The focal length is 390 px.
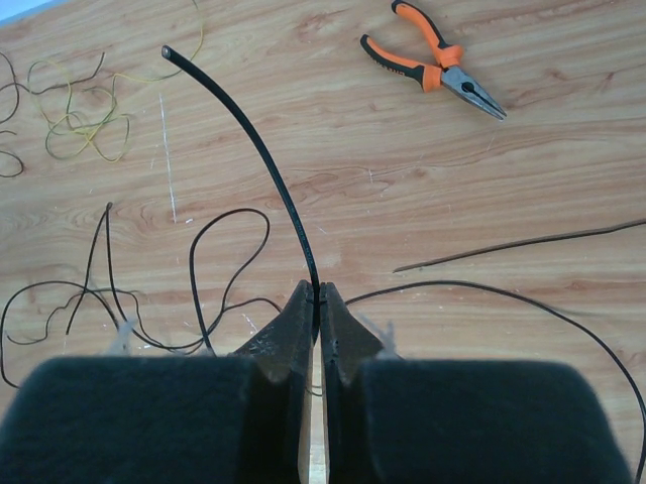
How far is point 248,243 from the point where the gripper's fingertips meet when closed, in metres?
0.28

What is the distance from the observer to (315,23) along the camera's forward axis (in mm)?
424

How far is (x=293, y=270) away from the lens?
0.40 metres

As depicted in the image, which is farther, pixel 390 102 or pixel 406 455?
pixel 390 102

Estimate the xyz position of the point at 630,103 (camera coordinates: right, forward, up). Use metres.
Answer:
(0.253, 0.316, 0.111)

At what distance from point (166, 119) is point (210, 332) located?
26.3 centimetres

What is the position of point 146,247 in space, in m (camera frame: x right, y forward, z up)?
(-0.206, 0.466, -0.010)

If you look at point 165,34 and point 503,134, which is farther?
point 165,34

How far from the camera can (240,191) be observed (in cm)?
43.1

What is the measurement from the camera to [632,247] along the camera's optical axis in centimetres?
30.4

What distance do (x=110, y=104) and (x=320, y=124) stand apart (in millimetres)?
303

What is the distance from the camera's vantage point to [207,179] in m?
0.45

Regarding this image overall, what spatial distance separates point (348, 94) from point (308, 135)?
59 millimetres

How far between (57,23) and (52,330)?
44.2 cm

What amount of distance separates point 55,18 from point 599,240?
74.3 centimetres

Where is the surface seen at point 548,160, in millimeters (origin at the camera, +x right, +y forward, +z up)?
(195, 332, 67)

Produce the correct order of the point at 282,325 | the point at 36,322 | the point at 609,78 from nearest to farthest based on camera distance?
the point at 282,325
the point at 609,78
the point at 36,322

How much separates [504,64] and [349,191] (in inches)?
7.12

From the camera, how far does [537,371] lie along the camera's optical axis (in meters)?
0.03

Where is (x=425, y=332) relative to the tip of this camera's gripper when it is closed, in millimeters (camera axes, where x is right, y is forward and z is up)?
(100, 200, -63)

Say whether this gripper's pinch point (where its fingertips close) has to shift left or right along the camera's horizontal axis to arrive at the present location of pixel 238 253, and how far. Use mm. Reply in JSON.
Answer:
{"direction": "left", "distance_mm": 81}

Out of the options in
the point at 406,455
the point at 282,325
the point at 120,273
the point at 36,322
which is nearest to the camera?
the point at 406,455

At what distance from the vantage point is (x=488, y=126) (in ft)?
1.15

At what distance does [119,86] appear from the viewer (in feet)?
1.68

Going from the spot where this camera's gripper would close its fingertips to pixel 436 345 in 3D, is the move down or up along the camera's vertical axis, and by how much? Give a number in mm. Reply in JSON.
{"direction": "down", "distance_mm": 74}

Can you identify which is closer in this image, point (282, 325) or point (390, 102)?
point (282, 325)

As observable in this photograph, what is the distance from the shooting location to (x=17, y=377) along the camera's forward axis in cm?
51.2
